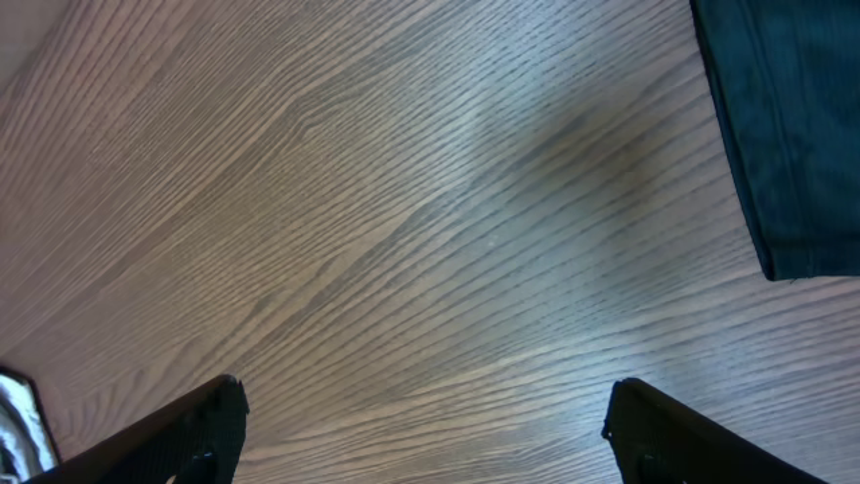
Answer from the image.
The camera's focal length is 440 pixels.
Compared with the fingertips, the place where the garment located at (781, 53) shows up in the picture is higher.
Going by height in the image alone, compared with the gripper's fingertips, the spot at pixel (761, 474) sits lower.
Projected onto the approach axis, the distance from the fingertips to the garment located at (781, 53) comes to 14.8 centimetres.
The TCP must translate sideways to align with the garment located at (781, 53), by 16.4 centimetres right.
